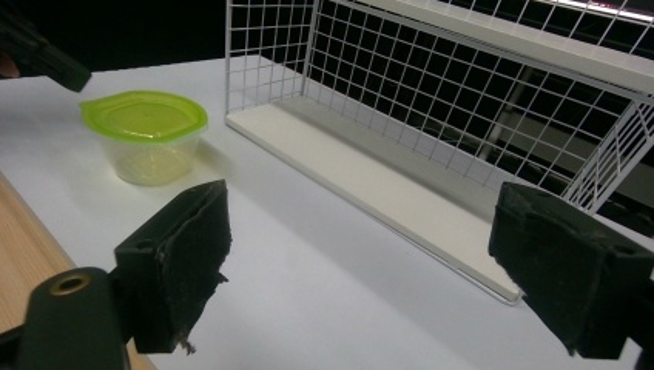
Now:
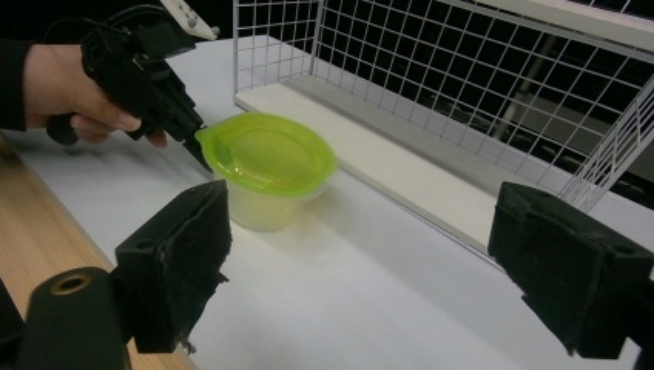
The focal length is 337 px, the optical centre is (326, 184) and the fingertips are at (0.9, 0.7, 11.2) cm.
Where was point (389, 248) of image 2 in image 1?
[376, 270]
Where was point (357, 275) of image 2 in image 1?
[342, 294]
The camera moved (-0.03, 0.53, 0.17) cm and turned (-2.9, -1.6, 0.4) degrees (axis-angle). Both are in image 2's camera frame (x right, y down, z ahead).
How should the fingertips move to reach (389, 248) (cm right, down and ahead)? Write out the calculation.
In image 1: (376, 270)
Lens distortion: small
Without the rotation = (376, 270) rotated by (2.9, 1.6, -0.4) degrees = (386, 252)
Shift in y = 252 - 248 = 4 px, too small to triangulate
Depth by eye ≈ 29.7 cm
Right of the camera = (x - centre x) * depth / focal length = (389 - 326) * 29.7 / 337 = 5.6 cm
Down from the camera = (y - centre y) * depth / focal length = (248 - 184) * 29.7 / 337 = 5.6 cm
From the fingertips = (right, down, depth) - fingertips = (5.6, 5.6, 29.7) - (0.9, 0.7, 11.2) = (4.7, 4.9, 18.5) cm
Between the fingers? no
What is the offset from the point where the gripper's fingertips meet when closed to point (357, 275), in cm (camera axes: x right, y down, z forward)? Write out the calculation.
In image 1: (342, 294)
Lens distortion: small
Without the rotation = (342, 294) rotated by (2.9, 1.6, -0.4) degrees = (352, 275)
Shift in x = 352 - 357 = -5 px, too small to triangulate
Depth by eye ≈ 26.8 cm
Right of the camera = (x - centre x) * depth / focal length = (357 - 326) * 26.8 / 337 = 2.5 cm
Down from the camera = (y - centre y) * depth / focal length = (275 - 184) * 26.8 / 337 = 7.2 cm
From the fingertips = (right, down, depth) - fingertips = (2.5, 7.2, 26.8) - (0.9, 0.7, 11.2) = (1.6, 6.5, 15.6) cm
Between the fingers? no
